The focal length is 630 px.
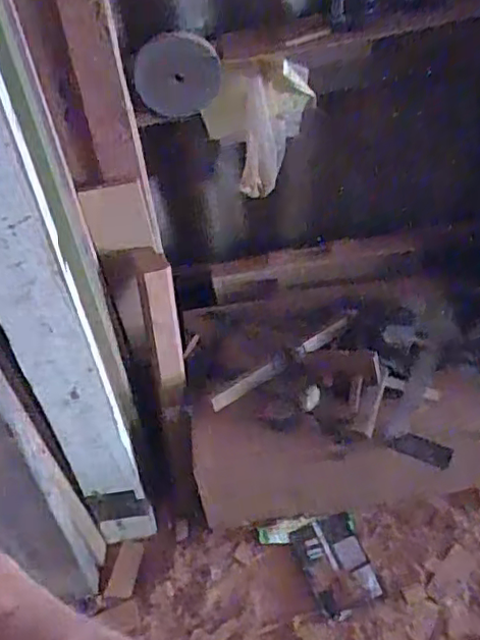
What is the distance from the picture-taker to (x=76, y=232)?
106.9 cm

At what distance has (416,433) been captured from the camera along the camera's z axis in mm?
1230

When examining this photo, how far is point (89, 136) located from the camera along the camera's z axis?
1.043 meters

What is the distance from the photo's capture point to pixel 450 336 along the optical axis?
4.291 feet

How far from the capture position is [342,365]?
3.946 feet

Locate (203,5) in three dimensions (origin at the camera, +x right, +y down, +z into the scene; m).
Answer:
(-0.054, -0.458, 0.908)

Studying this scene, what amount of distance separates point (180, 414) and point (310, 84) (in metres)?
0.682

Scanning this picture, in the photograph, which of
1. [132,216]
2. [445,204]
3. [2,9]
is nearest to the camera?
[2,9]

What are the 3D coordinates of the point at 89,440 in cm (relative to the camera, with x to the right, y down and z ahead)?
(-26.6, 21.3, 109.5)

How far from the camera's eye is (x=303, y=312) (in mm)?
1427

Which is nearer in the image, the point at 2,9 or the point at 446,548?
the point at 2,9

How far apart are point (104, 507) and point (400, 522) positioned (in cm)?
62.0

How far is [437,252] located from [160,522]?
2.770 feet

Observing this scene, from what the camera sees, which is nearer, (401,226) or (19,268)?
(19,268)

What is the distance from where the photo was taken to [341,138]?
3.955 ft

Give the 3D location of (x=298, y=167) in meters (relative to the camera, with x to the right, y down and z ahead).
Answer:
(0.115, -0.303, 1.249)

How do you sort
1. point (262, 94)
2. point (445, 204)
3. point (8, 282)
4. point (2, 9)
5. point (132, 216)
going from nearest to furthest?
point (2, 9)
point (8, 282)
point (262, 94)
point (132, 216)
point (445, 204)

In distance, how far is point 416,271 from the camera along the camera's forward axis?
1411 millimetres

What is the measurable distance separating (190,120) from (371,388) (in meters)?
0.599

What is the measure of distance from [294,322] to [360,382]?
29.2cm

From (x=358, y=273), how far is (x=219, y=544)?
0.662m

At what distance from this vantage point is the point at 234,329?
4.764 ft

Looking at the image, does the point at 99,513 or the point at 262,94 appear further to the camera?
the point at 99,513
